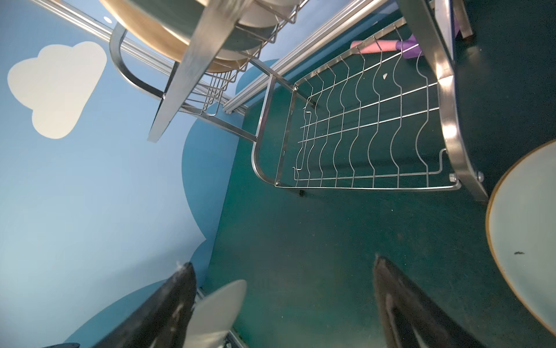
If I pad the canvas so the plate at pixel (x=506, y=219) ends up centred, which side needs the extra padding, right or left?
right
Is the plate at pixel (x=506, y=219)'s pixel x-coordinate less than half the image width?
no
